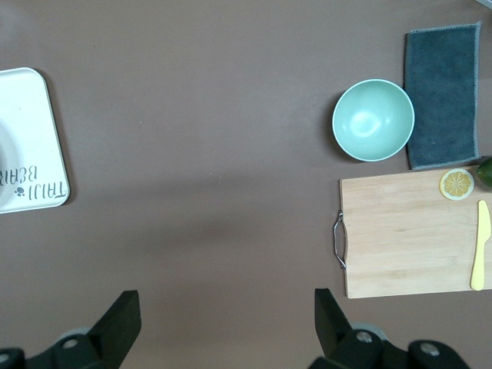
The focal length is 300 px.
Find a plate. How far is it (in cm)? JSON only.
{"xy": [33, 174], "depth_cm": 58.4}
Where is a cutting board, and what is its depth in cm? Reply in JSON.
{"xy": [412, 236], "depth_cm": 55.3}
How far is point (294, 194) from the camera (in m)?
0.565
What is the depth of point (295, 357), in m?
0.611
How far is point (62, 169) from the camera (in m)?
0.578
